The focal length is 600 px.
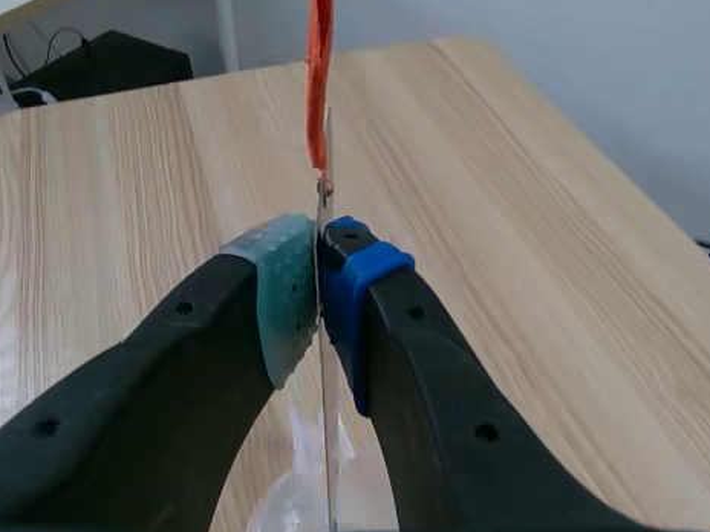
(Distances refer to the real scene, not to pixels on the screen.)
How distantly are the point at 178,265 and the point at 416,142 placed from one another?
0.899 ft

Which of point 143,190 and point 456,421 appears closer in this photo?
point 456,421

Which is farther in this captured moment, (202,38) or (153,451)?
(202,38)

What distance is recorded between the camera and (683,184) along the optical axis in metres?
0.985

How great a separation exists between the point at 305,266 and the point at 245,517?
1.005 feet

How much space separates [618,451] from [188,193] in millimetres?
422

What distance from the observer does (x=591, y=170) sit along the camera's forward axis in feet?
1.952

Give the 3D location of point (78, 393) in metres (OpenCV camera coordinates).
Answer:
(-0.032, 0.015, 0.072)

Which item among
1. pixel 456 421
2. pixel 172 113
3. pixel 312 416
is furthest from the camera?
pixel 172 113

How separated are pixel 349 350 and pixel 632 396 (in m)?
0.388

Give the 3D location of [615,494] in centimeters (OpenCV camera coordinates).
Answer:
(16.6, 14.6, 38.3)

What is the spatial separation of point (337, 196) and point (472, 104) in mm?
217

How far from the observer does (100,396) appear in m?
0.071

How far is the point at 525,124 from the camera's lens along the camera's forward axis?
2.118 ft

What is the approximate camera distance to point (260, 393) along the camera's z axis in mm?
110

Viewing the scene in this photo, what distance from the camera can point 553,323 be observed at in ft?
1.548

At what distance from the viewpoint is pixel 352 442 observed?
16.01 inches

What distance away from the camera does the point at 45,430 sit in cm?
6.8

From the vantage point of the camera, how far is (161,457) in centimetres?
7.9

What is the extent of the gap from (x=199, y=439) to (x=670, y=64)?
989mm

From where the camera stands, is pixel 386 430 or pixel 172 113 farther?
pixel 172 113

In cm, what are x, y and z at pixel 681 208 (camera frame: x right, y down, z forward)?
(56.9, -9.9, 101.3)

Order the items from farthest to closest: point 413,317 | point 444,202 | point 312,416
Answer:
1. point 444,202
2. point 312,416
3. point 413,317
